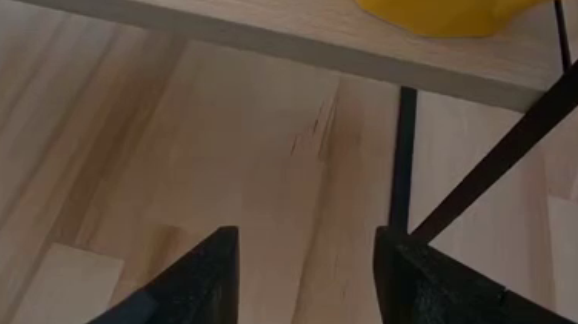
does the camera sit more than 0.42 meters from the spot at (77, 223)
no
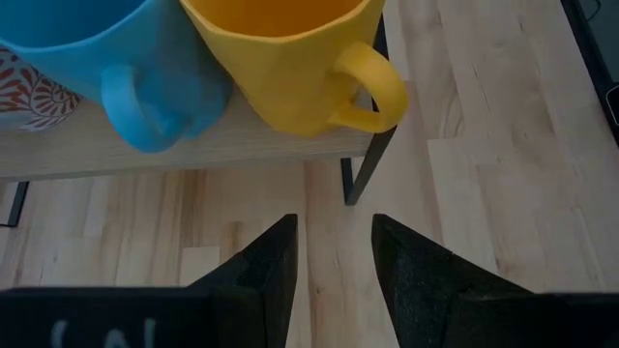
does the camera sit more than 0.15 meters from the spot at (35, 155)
yes
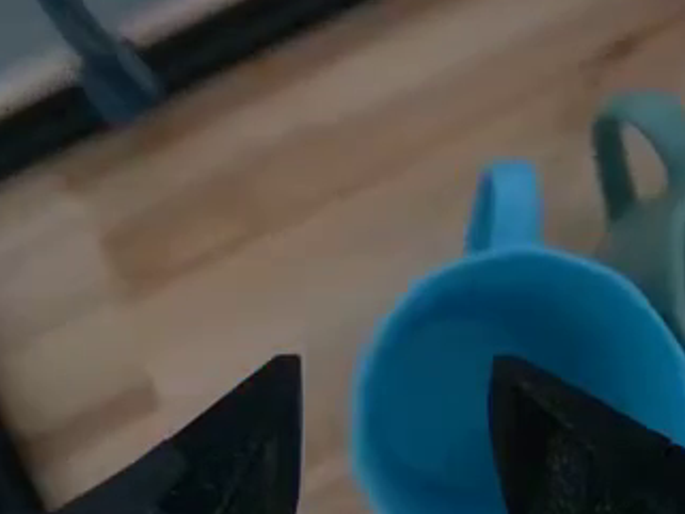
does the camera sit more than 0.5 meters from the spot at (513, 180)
no
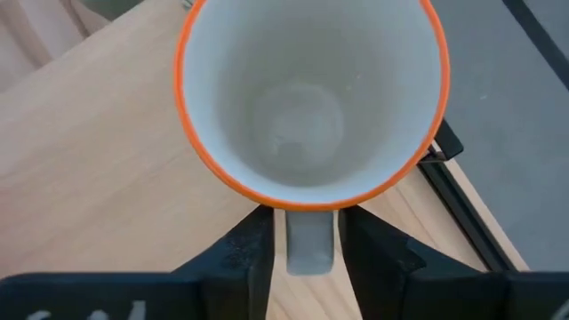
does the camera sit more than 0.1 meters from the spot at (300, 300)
yes
